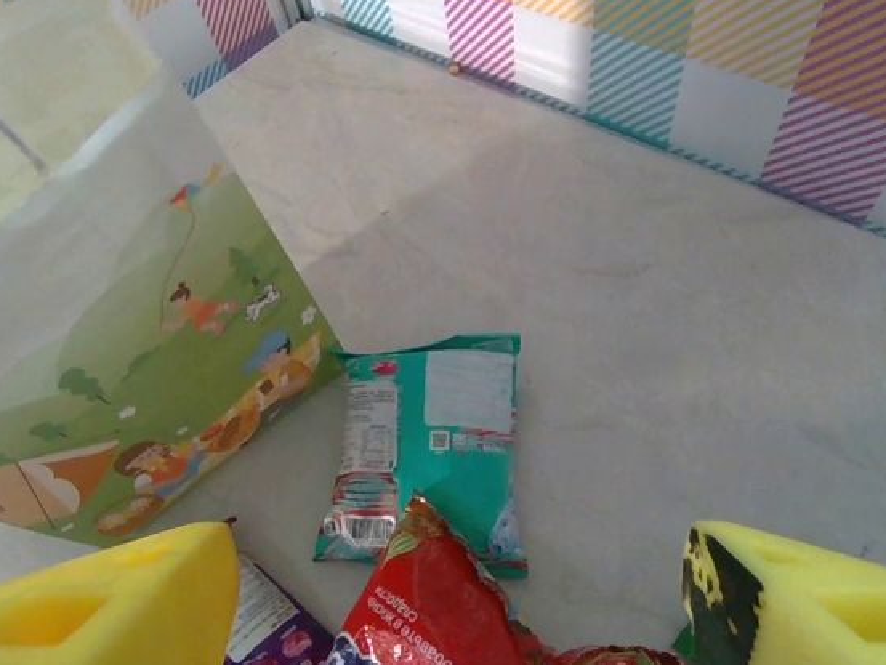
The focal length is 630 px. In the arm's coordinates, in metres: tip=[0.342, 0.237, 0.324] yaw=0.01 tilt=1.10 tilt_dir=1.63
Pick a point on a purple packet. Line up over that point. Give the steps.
Purple packet: pixel (281, 648)
Spot straight below the gripper: below the image
Offset right in the image ≈ -0.127 m
Offset up in the image ≈ 0.031 m
Image right, in the arm's axes = (cos(yaw), sin(yaw)) = (cos(0.01), sin(0.01)) = (1.000, 0.010)
Image up, in the arm's axes = (-sin(yaw), cos(yaw)) = (-0.010, 1.000)
Move = offset right × image right + offset up × image up = -0.127 × (1.000, 0.010) + 0.031 × (-0.010, 1.000) = (-0.127, 0.030) m
Target = tip + move = (0.342, 0.237) + (-0.127, 0.030) = (0.215, 0.267) m
Length of the move = √((-0.127)² + 0.030²) = 0.130 m
Already lined up (within 0.02 m)? 0.130 ≥ 0.02, so no
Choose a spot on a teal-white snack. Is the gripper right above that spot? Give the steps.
Teal-white snack: pixel (430, 407)
Spot straight below the gripper: below the image
Offset right in the image ≈ -0.042 m
Offset up in the image ≈ 0.166 m
Image right, in the arm's axes = (cos(yaw), sin(yaw)) = (cos(0.01), sin(0.01)) = (1.000, 0.010)
Image up, in the arm's axes = (-sin(yaw), cos(yaw)) = (-0.010, 1.000)
Move = offset right × image right + offset up × image up = -0.042 × (1.000, 0.010) + 0.166 × (-0.010, 1.000) = (-0.044, 0.166) m
Target = tip + move = (0.342, 0.237) + (-0.044, 0.166) = (0.298, 0.403) m
Length of the move = √((-0.044)² + 0.166²) = 0.172 m
Lined up (within 0.02 m)? 0.172 ≥ 0.02, so no
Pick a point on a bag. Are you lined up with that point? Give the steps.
Bag: pixel (133, 322)
Spot straight below the gripper: below the image
Offset right in the image ≈ -0.164 m
Offset up in the image ≈ 0.145 m
Image right, in the arm's axes = (cos(yaw), sin(yaw)) = (cos(0.01), sin(0.01)) = (1.000, 0.010)
Image up, in the arm's axes = (-sin(yaw), cos(yaw)) = (-0.010, 1.000)
Move = offset right × image right + offset up × image up = -0.164 × (1.000, 0.010) + 0.145 × (-0.010, 1.000) = (-0.165, 0.143) m
Target = tip + move = (0.342, 0.237) + (-0.165, 0.143) = (0.177, 0.380) m
Length of the move = √((-0.165)² + 0.143²) = 0.218 m
Lined up (within 0.02 m)? 0.218 ≥ 0.02, so no
